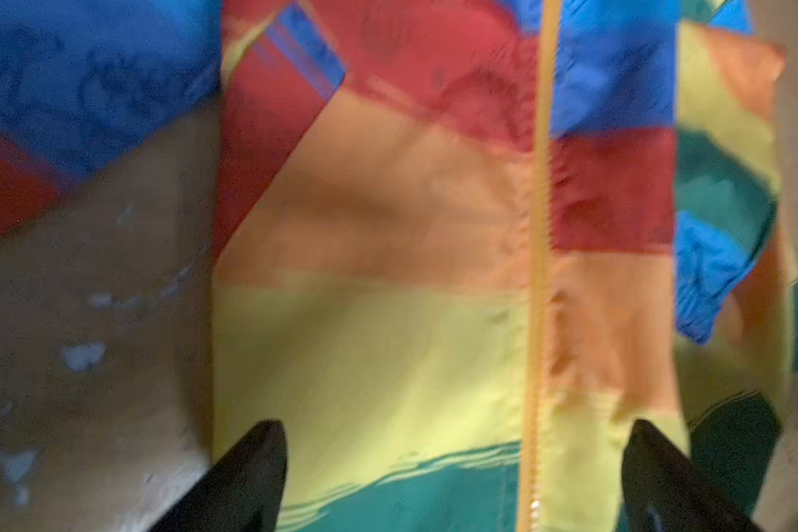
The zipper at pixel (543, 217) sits 11.2 cm from the gripper's fingertips.
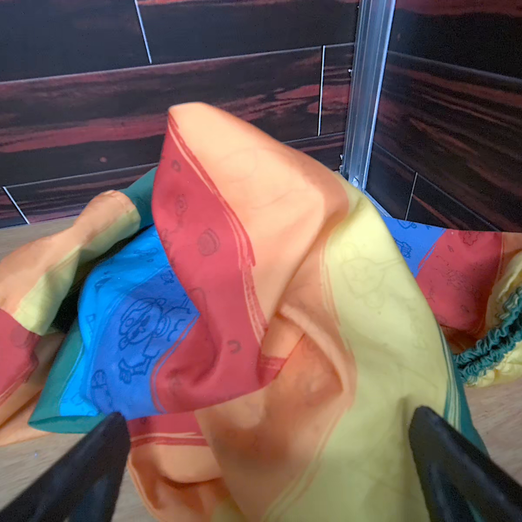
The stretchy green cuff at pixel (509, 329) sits 15.3 cm from the gripper's fingertips.
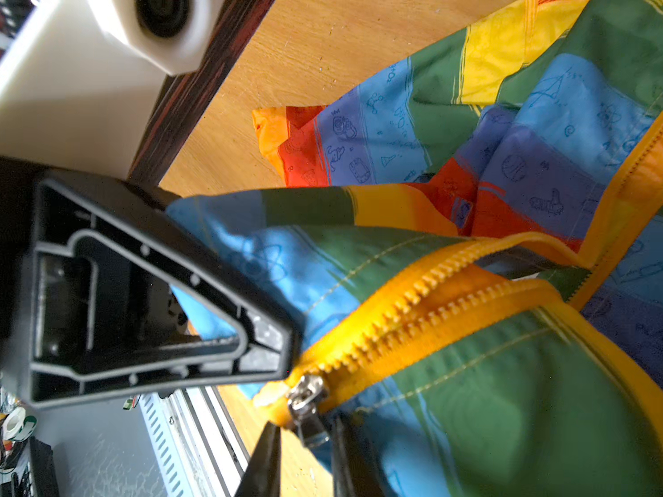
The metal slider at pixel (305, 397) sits 2.1 cm from the gripper's fingertips.
